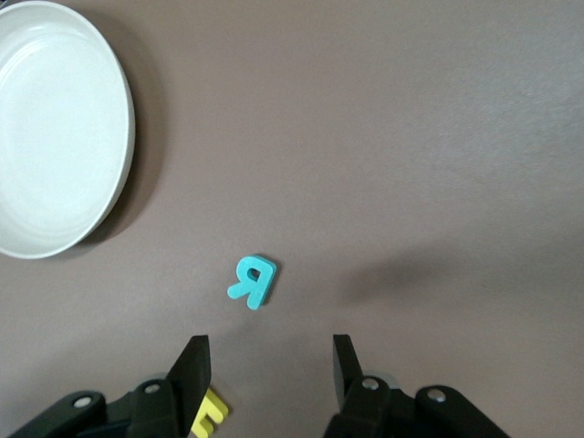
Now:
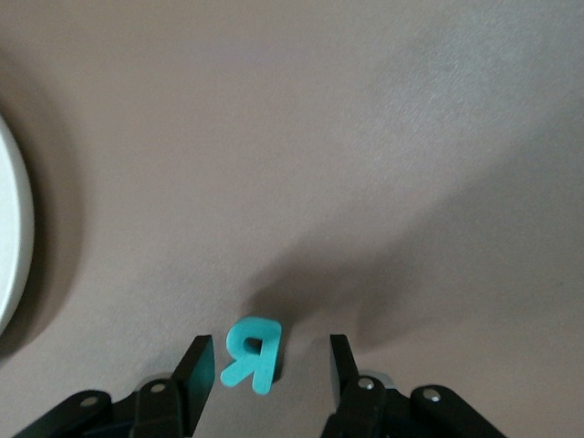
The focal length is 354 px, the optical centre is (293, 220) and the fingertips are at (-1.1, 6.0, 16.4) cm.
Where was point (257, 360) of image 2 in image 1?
[254, 285]
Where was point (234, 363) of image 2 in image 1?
[239, 283]
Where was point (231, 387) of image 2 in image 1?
[233, 299]
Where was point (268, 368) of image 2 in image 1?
[260, 292]
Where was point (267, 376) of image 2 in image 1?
[258, 298]
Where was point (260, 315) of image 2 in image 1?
[263, 255]
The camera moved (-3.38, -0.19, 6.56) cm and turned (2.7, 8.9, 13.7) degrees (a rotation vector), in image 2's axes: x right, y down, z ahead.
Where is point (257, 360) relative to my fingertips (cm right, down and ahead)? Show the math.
Match in image 1: (254, 285)
Lens distortion: small
Without the rotation = (254, 285) rotated by (-2.7, -8.9, -13.7) degrees = (216, 319)
Parallax in x = 216 - 257 = -41 px
Pixels from centre = 216 - 293 = -77 px
Depth = (focal length * move right - pixels from centre * move ahead) / parallax = (354 * (-3.38) - (-77) * 6.56) / (-41) = (-1196.52 - (-505.12)) / (-41) = -691.4 / (-41) = 16.9 cm
Right of the camera = (x - centre x) * depth / focal length = (257 - 293) * 16.9 / 354 = -1.7 cm
Down from the camera = (y - centre y) * depth / focal length = (360 - 220) * 16.9 / 354 = 6.7 cm
Offset = (right, down, depth) - fingertips = (-1.7, 6.7, 16.9) - (-1.1, 6.0, 16.4) = (-0.6, 0.7, 0.5) cm
Would the fingertips close on that exact spot? maybe
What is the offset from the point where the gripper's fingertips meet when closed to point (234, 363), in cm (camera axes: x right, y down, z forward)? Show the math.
Match in image 1: (239, 283)
Lens distortion: small
Without the rotation = (239, 283) rotated by (-2.7, -8.9, -13.7) degrees = (200, 321)
Parallax in y = 321 - 363 = -42 px
Pixels from centre = 321 - 220 = 101 px
Depth = (focal length * move down - pixels from centre * move ahead) / parallax = (354 * (-0.19) - 101 * 6.56) / (-42) = (-67.26 - 662.56) / (-42) = -729.82 / (-42) = 17.4 cm
Right of the camera = (x - centre x) * depth / focal length = (234 - 293) * 17.4 / 354 = -2.9 cm
Down from the camera = (y - centre y) * depth / focal length = (363 - 220) * 17.4 / 354 = 7.0 cm
Offset = (right, down, depth) - fingertips = (-2.9, 7.0, 17.4) - (-1.1, 6.0, 16.4) = (-1.8, 1.0, 1.0) cm
Would the fingertips close on that exact spot? maybe
